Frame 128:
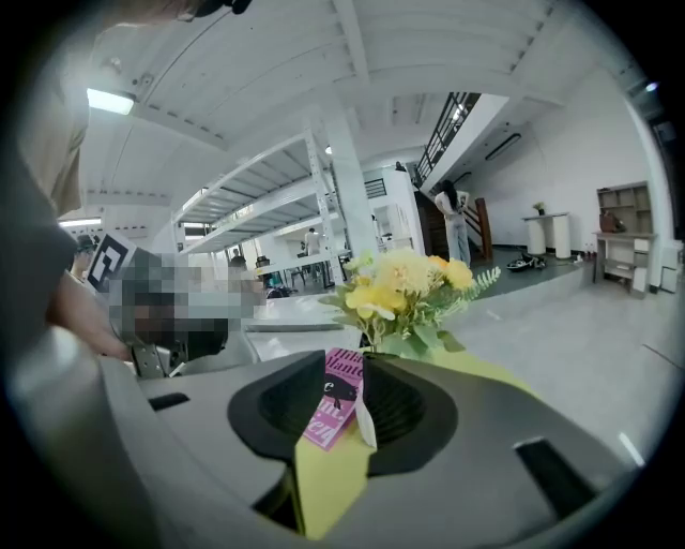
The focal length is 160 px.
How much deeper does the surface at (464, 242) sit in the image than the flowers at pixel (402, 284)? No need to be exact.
238 centimeters
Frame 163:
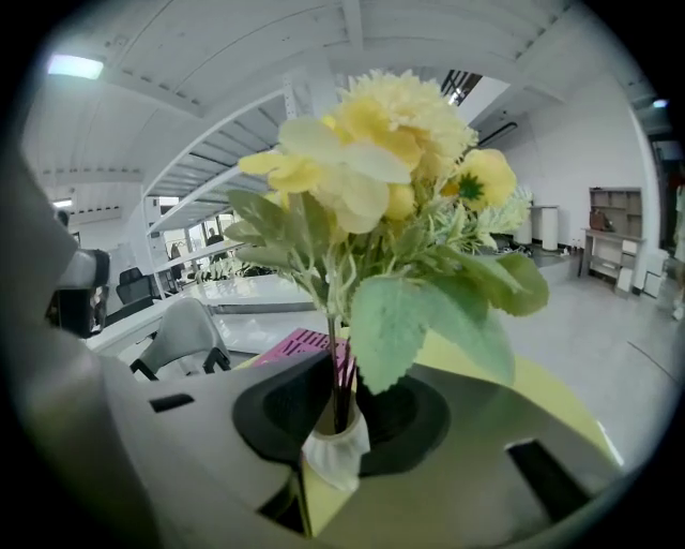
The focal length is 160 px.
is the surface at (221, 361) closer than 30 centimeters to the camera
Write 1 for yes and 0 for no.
0
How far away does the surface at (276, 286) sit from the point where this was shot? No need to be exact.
118 centimeters
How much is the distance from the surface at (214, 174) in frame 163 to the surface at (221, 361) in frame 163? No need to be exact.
193 centimeters
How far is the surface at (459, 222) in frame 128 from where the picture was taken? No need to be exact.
251 centimeters
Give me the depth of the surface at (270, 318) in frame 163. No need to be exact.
171 centimeters
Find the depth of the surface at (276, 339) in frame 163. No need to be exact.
135 centimeters
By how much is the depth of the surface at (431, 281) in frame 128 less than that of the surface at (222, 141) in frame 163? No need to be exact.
73 centimeters
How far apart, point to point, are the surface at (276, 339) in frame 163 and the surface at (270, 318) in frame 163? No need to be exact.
43 centimeters
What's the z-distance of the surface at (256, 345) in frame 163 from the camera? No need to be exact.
128 centimeters
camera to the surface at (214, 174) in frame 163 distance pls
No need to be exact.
136 centimeters
